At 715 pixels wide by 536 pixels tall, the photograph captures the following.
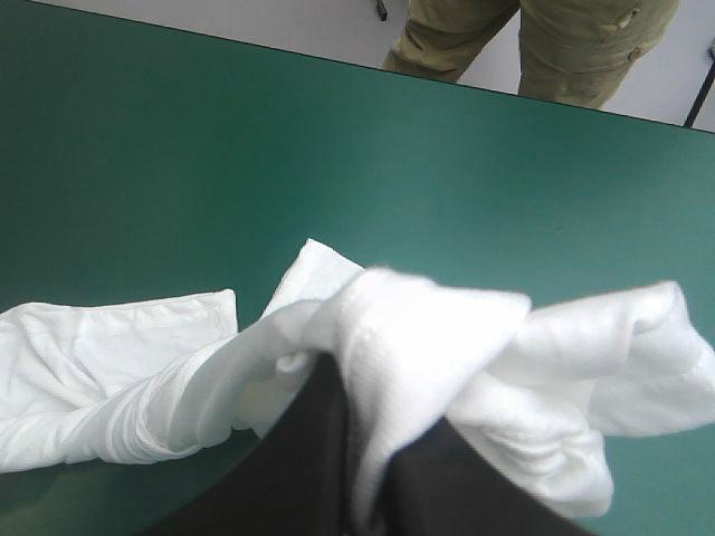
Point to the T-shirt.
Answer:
(436, 347)

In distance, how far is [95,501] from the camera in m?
0.383

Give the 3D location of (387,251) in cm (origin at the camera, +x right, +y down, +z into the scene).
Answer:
(2.6, 0.8, 46.1)

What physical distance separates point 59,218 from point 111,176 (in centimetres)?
5.5

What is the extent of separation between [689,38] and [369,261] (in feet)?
5.088

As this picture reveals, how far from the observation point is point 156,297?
1.484 ft

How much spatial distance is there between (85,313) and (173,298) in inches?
2.52

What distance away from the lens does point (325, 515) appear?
2.47 inches

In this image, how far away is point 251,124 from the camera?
519 mm

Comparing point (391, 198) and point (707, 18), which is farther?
point (707, 18)

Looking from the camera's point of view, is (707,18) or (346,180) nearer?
(346,180)

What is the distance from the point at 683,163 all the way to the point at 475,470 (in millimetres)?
498

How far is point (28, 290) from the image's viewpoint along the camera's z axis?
0.454 meters

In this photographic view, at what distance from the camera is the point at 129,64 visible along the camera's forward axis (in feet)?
1.837

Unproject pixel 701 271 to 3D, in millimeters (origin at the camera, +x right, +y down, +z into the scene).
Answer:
(271, 23, 438)

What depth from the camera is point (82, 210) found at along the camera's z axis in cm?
48.6

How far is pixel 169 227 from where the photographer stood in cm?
47.9
